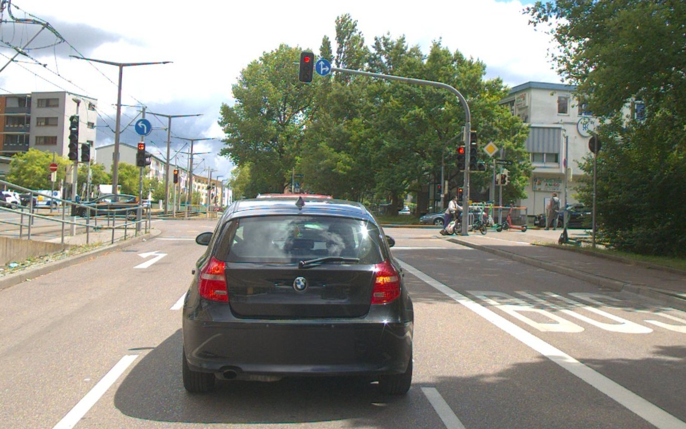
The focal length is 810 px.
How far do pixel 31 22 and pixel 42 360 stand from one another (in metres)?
24.1

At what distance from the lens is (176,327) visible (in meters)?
8.90

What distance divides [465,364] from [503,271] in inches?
369

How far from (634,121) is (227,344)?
18.0 meters

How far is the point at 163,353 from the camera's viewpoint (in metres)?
7.53

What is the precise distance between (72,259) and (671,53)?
464 inches

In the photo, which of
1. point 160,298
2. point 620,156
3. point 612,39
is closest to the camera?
point 160,298

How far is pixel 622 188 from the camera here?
21.8 m

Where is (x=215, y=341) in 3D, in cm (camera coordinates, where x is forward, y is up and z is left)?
(542, -80, 85)

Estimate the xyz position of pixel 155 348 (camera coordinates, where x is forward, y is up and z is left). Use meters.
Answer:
(7.78, -1.22, 1.80)

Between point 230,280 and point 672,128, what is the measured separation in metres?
17.6

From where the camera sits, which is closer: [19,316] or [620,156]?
[19,316]

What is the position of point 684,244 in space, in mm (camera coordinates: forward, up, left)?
(20635, -700, -8501)

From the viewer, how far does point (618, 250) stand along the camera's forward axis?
20.6 meters

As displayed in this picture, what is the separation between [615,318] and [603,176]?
13.3m

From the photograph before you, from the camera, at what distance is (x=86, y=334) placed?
8.47m

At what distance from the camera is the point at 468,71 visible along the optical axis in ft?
202

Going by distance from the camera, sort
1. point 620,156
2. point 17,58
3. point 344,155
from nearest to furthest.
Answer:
1. point 620,156
2. point 17,58
3. point 344,155

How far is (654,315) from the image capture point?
10.8m

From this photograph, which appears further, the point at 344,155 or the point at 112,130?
the point at 344,155

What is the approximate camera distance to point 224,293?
5565 millimetres

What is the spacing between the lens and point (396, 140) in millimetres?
57199

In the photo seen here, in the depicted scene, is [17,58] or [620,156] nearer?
[620,156]
